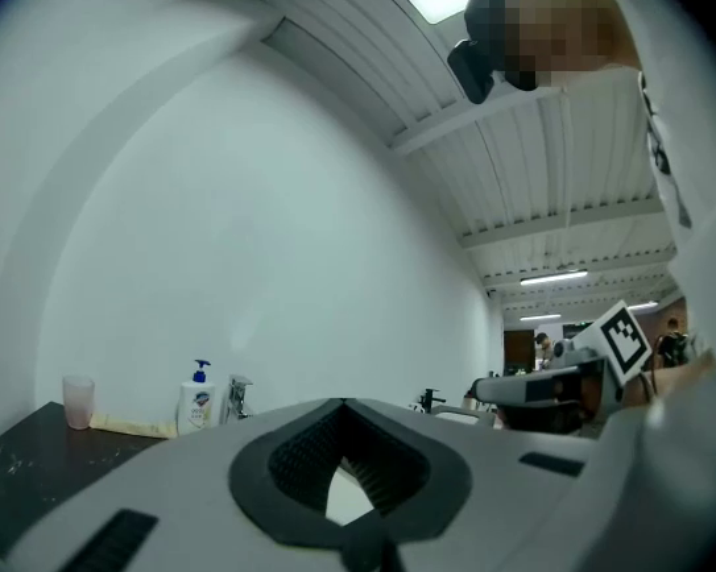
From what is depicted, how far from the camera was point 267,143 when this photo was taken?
70.0 centimetres

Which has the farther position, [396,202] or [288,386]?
[396,202]

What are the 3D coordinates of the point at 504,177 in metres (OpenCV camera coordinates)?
(1.629, -1.211, 1.827)

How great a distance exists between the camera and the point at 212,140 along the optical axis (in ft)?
1.736

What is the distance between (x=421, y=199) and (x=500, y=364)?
3985 mm

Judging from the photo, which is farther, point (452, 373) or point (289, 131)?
point (452, 373)

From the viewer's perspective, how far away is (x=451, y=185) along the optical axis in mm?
2088

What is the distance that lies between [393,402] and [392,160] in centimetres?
184.1

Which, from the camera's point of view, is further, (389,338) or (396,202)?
(396,202)

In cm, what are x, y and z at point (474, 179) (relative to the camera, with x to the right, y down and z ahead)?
(130.8, -119.3, 196.2)

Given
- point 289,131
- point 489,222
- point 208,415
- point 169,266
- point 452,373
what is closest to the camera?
point 208,415

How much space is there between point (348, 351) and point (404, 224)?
1.048m

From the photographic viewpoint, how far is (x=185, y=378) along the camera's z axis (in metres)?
0.389

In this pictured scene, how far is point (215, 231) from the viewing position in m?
0.521

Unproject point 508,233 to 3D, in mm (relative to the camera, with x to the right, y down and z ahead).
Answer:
(2099, -742, 2432)

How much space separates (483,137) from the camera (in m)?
1.500

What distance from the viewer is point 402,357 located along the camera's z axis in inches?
45.98

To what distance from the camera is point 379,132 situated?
4.975ft

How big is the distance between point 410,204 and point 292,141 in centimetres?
113.2

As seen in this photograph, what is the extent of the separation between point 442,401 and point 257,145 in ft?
6.117

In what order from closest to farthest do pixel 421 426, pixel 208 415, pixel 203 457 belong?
pixel 203 457 < pixel 421 426 < pixel 208 415

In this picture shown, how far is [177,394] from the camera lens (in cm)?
36.2

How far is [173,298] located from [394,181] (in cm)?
162.0
